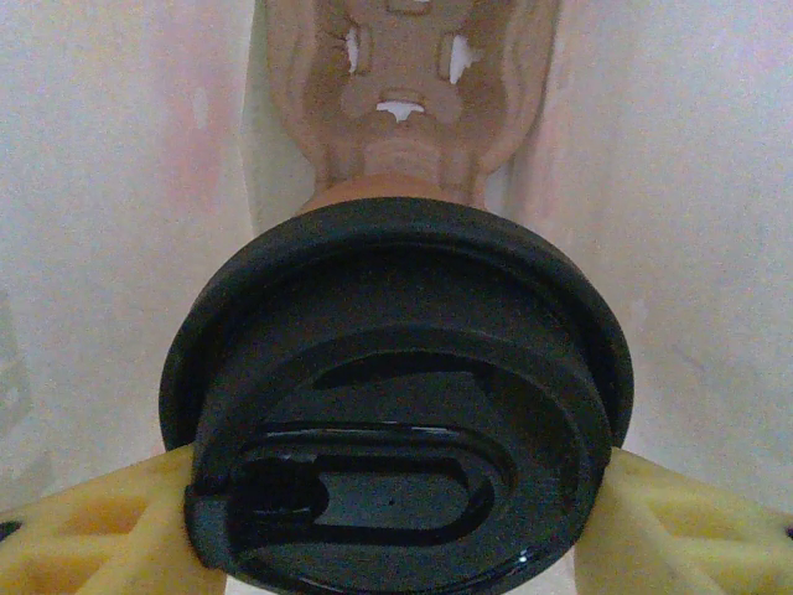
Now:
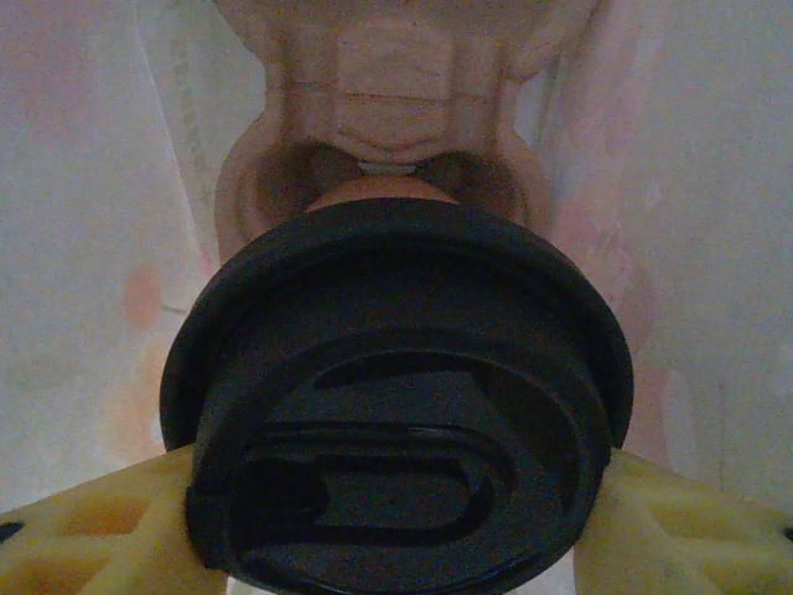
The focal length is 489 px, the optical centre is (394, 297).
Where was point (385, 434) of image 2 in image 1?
moved
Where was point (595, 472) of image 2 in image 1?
on the gripper
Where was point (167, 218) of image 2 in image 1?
hidden
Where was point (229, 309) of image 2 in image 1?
on the gripper
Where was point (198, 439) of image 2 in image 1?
on the gripper
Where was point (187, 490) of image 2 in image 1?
on the gripper
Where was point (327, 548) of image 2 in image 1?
moved
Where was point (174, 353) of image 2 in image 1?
on the gripper
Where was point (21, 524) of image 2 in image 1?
on the gripper
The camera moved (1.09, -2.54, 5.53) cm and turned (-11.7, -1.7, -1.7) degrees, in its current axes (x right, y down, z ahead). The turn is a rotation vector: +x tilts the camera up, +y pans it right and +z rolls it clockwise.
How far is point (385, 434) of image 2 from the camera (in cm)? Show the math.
Match in image 1: it moved, so can't triangulate
Depth: about 7.2 cm
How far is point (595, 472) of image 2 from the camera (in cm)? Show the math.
Match in image 1: it moves with the camera, so can't triangulate
Depth: about 7.9 cm
